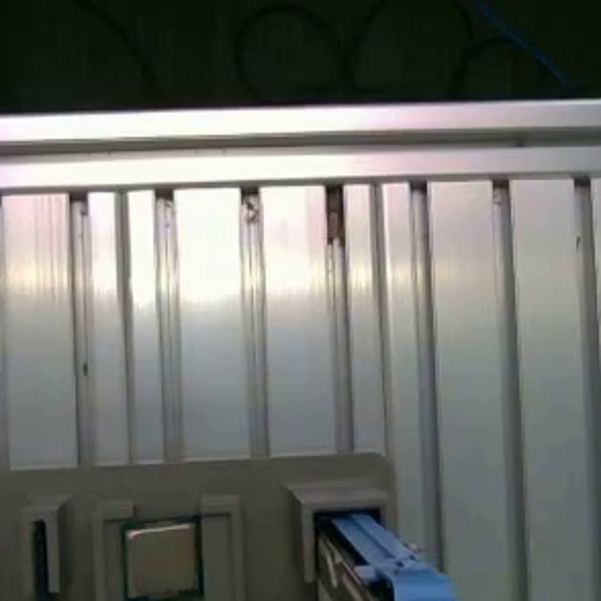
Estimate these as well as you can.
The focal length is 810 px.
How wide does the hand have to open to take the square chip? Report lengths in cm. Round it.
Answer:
approximately 3 centimetres
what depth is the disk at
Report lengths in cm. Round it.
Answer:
approximately 23 centimetres
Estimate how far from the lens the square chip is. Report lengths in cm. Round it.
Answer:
approximately 36 centimetres
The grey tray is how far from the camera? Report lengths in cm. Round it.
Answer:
approximately 37 centimetres
